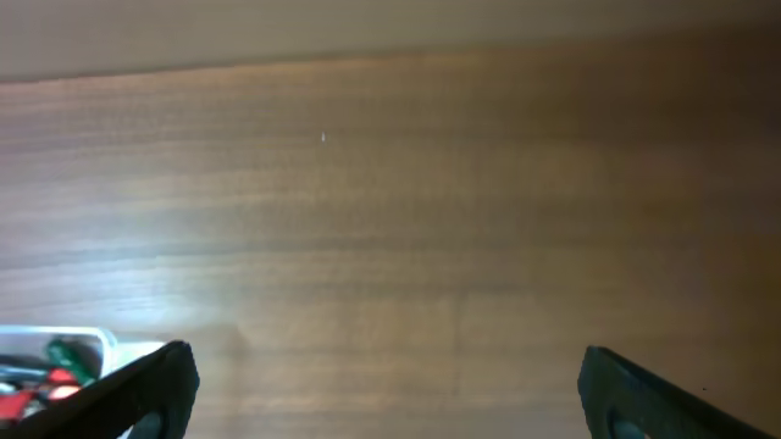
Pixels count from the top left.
Q: Going 10cm along the direction the fingers point: short of the container near <73, 338> still? Return a boolean.
A: True
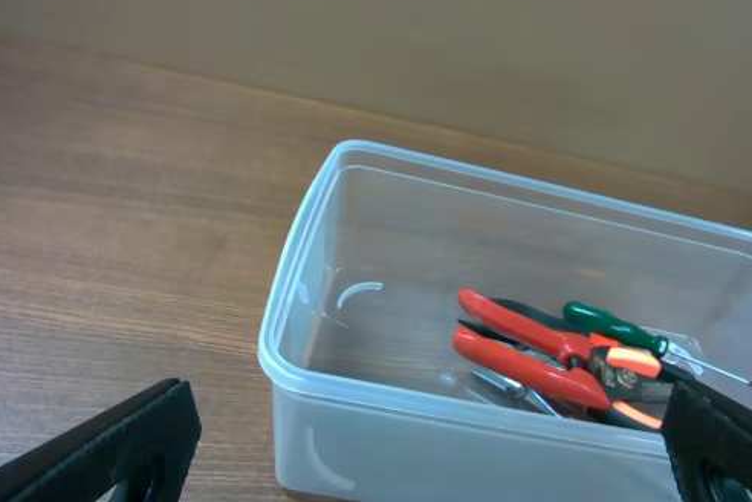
Q: Going 7cm along the direction the fingers point: short of the red pliers near <532, 361> still? Return a boolean.
A: True
